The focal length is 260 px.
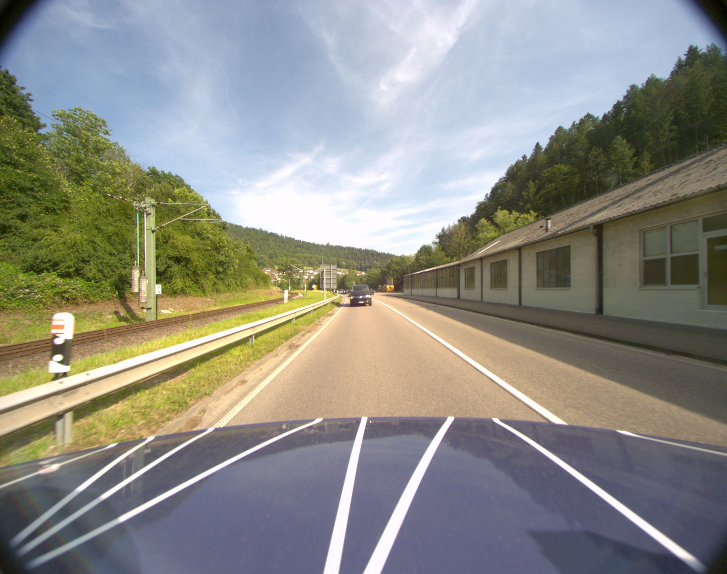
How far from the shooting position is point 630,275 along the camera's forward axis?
9060 mm

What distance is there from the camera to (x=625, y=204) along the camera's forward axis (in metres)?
10.7

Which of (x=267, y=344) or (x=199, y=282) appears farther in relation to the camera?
(x=199, y=282)

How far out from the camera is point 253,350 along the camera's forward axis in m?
6.47

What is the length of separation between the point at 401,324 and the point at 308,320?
4.52 m

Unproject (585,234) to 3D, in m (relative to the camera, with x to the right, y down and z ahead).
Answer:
(9.47, -2.36, 10.95)

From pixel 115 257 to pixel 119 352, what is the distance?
745 inches

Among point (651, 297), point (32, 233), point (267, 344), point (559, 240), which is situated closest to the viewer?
point (267, 344)

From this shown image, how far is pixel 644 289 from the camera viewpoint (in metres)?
8.64

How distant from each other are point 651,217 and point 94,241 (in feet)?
107

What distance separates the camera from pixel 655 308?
829cm

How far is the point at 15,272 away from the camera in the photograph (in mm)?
16934

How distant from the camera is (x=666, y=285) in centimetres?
797

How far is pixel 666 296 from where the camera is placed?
7.98m

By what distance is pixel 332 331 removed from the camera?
10.0 metres

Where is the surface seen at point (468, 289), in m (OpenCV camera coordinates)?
(9.92, -0.05, 24.39)

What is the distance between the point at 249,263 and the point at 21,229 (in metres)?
36.5

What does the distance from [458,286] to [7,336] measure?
29.9 metres

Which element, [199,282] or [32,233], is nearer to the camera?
[32,233]

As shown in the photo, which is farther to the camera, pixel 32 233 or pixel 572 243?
pixel 32 233

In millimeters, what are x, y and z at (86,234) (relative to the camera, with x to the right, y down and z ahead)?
(-24177, -4848, 22203)

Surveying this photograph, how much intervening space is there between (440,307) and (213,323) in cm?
1463

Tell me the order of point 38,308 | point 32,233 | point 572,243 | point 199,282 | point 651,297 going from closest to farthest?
point 651,297, point 572,243, point 38,308, point 32,233, point 199,282
